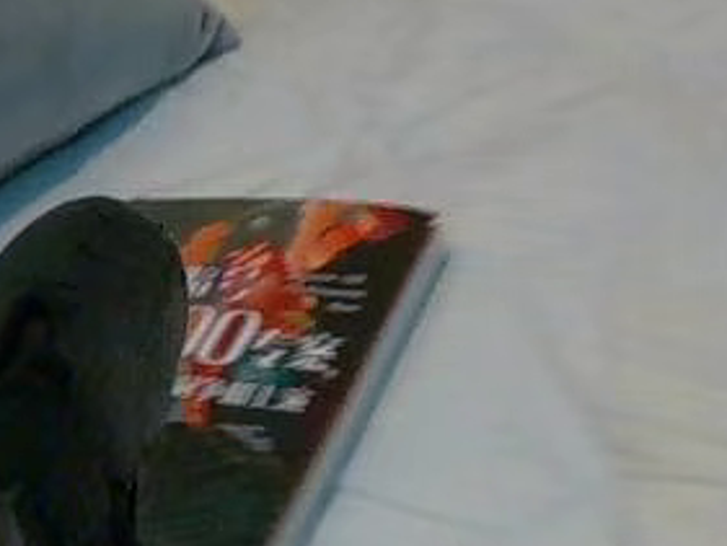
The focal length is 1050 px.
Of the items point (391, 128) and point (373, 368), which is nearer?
point (373, 368)

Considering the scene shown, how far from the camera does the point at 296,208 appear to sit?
0.40 meters

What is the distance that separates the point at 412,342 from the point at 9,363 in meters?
0.29

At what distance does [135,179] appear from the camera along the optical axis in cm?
48.2

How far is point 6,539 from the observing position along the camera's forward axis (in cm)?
6.8

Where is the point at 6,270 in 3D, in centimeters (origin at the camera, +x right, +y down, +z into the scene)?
(-2.8, 0.0, 8.4)

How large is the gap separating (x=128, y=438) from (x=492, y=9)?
18.10 inches

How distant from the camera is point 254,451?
1.071 ft

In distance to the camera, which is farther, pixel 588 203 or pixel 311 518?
pixel 588 203

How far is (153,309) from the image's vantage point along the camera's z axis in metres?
0.10

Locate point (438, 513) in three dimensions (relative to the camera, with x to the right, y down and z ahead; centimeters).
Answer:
(2.2, 6.8, 30.9)

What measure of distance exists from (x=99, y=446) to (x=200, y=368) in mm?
279

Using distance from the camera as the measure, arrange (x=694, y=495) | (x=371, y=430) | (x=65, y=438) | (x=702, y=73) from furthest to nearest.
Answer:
(x=702, y=73)
(x=371, y=430)
(x=694, y=495)
(x=65, y=438)

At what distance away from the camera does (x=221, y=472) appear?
0.32 m

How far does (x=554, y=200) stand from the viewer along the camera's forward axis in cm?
39.3

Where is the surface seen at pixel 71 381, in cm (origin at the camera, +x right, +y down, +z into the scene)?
(-2.1, 0.7, 7.7)

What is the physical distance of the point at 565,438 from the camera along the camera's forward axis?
314 millimetres

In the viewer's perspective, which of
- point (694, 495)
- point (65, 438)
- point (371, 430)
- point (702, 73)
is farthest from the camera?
point (702, 73)

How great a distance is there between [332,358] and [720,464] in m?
0.12

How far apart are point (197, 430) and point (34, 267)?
0.26 metres

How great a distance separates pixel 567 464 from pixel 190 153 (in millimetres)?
253

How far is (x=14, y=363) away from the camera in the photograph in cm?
7.4

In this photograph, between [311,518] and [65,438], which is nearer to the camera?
[65,438]
